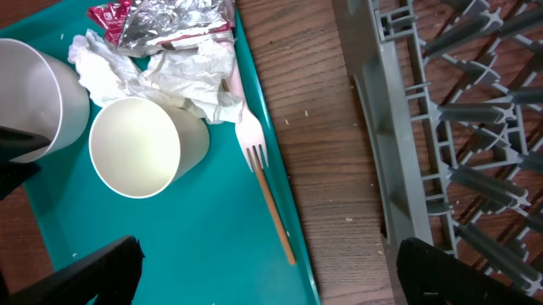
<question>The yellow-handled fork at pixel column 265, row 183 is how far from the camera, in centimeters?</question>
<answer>27.2 cm</answer>
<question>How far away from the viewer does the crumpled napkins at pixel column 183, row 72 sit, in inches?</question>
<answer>9.7 in</answer>
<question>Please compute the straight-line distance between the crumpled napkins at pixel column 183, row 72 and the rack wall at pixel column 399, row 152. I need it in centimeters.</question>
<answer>19.0 cm</answer>
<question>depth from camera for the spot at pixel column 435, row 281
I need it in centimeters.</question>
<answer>7.5 cm</answer>
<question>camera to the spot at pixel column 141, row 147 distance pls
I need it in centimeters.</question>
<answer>25.1 cm</answer>
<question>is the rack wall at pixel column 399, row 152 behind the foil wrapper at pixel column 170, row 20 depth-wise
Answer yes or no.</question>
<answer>no</answer>
